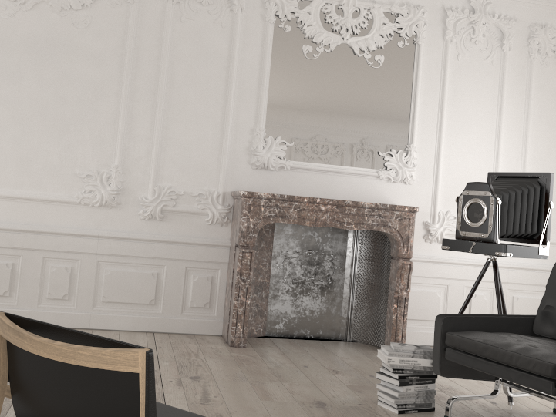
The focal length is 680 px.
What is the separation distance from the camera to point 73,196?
5617mm

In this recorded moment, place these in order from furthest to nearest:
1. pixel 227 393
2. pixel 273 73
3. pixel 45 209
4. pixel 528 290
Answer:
pixel 528 290 > pixel 273 73 > pixel 45 209 > pixel 227 393

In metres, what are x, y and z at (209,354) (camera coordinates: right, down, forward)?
(-0.51, 1.08, 5.10)

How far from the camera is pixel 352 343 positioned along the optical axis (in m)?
6.09

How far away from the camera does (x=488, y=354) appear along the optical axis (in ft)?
11.8

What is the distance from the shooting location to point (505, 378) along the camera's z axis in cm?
351

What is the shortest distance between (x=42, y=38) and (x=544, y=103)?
462 centimetres

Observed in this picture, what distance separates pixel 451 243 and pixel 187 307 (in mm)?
2339

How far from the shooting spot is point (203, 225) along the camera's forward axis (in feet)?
19.2

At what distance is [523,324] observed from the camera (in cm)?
423

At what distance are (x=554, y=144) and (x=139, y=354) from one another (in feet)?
19.4

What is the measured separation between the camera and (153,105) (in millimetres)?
5744

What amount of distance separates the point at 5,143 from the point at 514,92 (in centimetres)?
461

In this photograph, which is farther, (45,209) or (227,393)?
(45,209)

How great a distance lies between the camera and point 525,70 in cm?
647

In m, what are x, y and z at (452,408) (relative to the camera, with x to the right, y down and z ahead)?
(1.06, 1.21, 4.23)

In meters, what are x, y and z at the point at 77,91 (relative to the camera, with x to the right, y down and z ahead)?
(-1.67, -0.98, 5.61)

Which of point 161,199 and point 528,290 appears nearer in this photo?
point 161,199

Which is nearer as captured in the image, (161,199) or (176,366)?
(176,366)

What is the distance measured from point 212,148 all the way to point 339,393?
246 cm

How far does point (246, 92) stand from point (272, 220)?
1.20 meters

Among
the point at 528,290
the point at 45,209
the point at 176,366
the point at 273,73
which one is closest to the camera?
the point at 176,366

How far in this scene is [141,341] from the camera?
5349 millimetres
